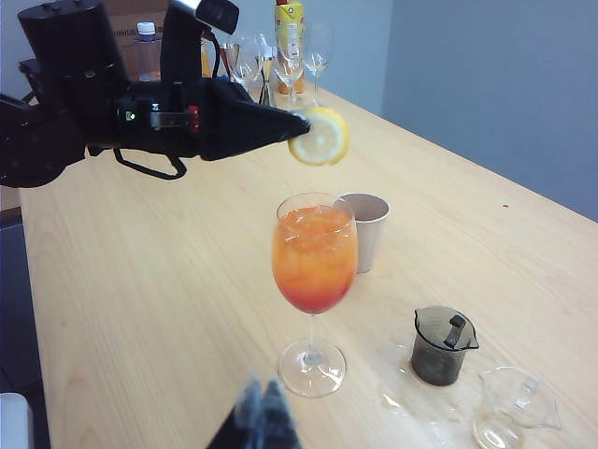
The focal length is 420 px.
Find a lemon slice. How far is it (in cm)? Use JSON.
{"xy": [324, 145], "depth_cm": 33.2}
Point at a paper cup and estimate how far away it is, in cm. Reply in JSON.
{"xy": [370, 210], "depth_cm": 58.6}
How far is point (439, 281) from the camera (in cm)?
57.6
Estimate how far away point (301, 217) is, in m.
0.364
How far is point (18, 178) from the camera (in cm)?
32.0
